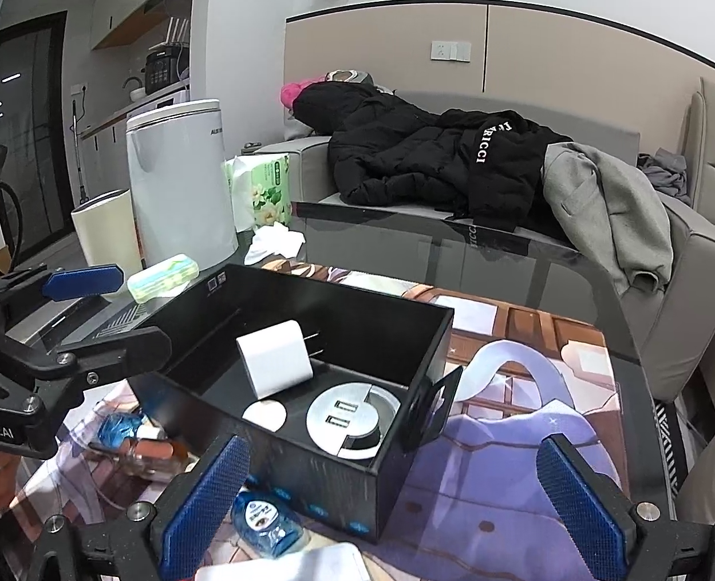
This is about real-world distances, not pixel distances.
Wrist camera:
Distance (point x=303, y=155, point x=561, y=453) = 977 millimeters.
Distance (point x=466, y=478, point x=168, y=394) = 172 millimeters.
Distance (point x=281, y=488, point x=170, y=366) = 125 millimeters.
point x=561, y=453 compared to point x=466, y=478, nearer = Point x=561, y=453.
point x=303, y=155 depth estimate = 933 millimeters.
point x=168, y=394/point x=285, y=268 closer to camera = Point x=168, y=394.
depth at point x=170, y=366 = 218 millimeters.
range to point x=281, y=488 = 149 millimeters.
